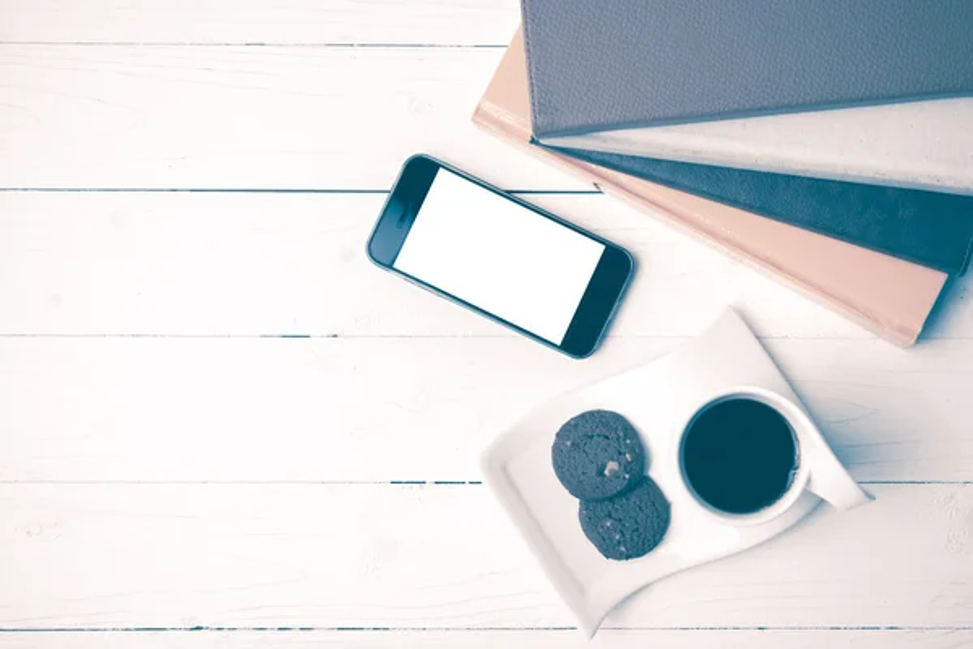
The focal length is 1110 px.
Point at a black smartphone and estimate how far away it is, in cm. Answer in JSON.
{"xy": [498, 257], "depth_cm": 62.1}
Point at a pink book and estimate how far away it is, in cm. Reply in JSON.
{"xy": [740, 231], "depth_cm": 59.3}
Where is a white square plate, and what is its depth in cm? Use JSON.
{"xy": [662, 437], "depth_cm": 58.5}
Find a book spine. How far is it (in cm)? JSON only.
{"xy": [673, 218], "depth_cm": 59.9}
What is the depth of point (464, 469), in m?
0.621
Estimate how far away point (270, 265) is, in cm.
62.6
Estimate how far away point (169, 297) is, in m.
0.628
